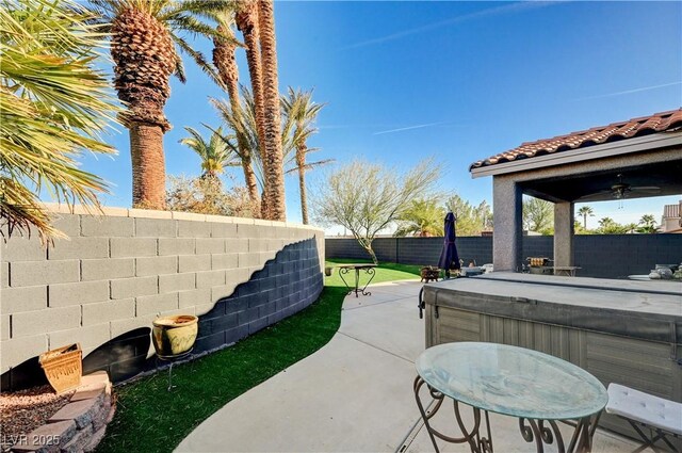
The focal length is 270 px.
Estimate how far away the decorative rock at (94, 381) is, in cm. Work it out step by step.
Edge pixels: (78, 386), (111, 383)
Actual size ≈ 30.8 cm
Size in the image = √((111 - 78)² + (386 - 383)²) = 33 px
Depth = focal length · actual size / size in the image = 270 · 30.8 / 33 = 252.0 cm
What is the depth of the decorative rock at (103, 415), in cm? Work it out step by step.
Edge pixels: (107, 400), (97, 430)
Actual size ≈ 26.4 cm
Size in the image = √((107 - 97)² + (430 - 400)²) = 32 px
Depth = focal length · actual size / size in the image = 270 · 26.4 / 32 = 222.8 cm
